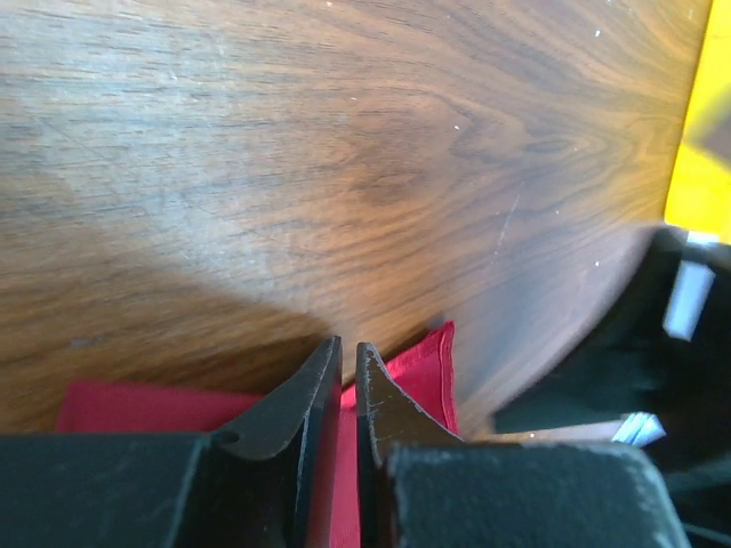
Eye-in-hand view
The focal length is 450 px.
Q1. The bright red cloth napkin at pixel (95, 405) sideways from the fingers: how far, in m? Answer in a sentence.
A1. The side-to-side move that centers the gripper on the bright red cloth napkin at pixel (95, 405) is 0.056 meters left.

